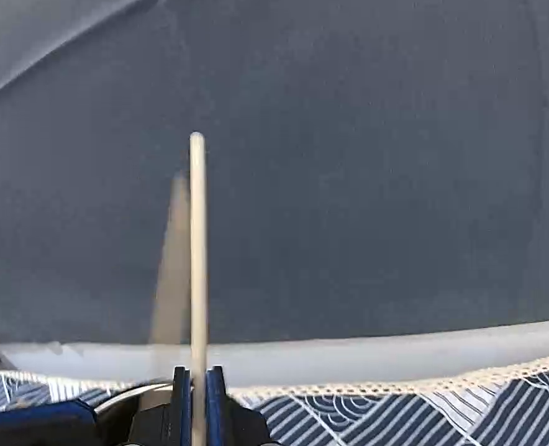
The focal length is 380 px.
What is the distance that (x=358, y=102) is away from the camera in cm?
21.4

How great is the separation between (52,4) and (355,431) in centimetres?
37.8

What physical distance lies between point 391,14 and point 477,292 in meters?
0.210

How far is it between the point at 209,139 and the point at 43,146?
0.141 m

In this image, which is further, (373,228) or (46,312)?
(46,312)

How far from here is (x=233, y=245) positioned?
0.291 m

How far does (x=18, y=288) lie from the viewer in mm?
385

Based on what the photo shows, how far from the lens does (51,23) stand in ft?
0.669

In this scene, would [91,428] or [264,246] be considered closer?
[91,428]

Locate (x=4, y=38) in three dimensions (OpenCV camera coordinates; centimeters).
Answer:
(-18.7, -15.1, 21.1)

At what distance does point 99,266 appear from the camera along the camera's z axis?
0.333 meters

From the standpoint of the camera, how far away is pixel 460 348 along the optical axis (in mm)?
296

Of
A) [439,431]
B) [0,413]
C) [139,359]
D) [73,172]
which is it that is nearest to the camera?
[0,413]

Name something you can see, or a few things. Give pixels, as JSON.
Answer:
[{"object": "upright chopstick", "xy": [198, 276]}]

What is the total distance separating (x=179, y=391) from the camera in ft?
0.313

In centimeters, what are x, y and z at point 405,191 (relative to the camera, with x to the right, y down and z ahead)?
(8.6, -2.3, 24.0)

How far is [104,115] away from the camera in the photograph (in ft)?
0.793

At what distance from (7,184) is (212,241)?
20.3 cm
